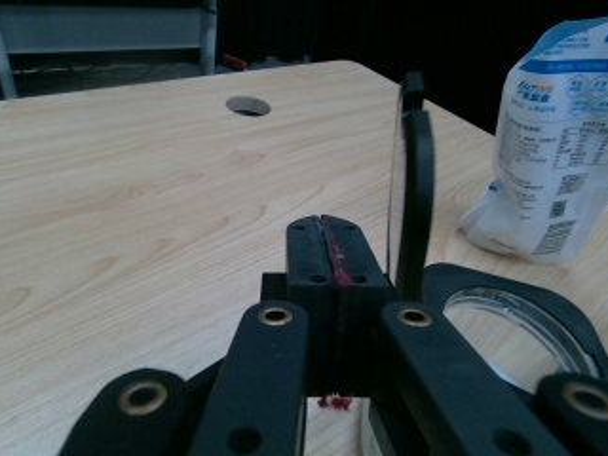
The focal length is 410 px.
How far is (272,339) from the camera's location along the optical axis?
65 millimetres

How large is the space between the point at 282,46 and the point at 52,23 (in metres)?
0.780

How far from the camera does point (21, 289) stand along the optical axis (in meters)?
0.222

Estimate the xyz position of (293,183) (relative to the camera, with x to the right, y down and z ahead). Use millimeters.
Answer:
(-9, -38, 355)

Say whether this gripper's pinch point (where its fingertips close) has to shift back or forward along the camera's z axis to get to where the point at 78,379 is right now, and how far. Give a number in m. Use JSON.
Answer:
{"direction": "forward", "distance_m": 0.079}

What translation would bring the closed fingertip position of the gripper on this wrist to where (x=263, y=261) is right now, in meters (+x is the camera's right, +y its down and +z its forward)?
(-0.031, 0.015, 0.164)

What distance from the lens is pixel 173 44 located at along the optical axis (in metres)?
1.548

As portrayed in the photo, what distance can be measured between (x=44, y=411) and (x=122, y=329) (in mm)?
51

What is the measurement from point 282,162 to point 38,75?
1.545 metres

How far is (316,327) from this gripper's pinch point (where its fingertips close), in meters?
0.036

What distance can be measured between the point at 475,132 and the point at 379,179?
0.207m

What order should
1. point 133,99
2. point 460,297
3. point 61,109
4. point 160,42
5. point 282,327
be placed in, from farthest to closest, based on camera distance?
point 160,42, point 133,99, point 61,109, point 460,297, point 282,327

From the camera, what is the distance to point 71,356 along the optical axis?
201 millimetres

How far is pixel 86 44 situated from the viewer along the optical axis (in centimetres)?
139.4

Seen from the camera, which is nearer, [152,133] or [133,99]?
[152,133]

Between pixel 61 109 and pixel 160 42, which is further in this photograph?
pixel 160 42

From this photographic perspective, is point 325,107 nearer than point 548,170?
No

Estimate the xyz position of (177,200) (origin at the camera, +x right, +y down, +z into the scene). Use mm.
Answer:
(-96, -21, 307)

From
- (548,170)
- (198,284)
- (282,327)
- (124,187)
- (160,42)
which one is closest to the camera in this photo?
(282,327)

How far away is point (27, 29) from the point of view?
1.278 metres

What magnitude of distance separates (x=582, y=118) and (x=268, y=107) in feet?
0.961

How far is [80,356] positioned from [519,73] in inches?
11.67

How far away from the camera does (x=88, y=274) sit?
0.240m

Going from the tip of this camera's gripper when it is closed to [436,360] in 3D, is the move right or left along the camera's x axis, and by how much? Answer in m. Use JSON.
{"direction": "right", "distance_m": 0.016}

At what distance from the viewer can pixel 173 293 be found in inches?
9.56

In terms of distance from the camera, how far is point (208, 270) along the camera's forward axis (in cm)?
26.1

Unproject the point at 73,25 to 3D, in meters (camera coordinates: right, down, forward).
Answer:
(-0.779, -0.684, 1.340)
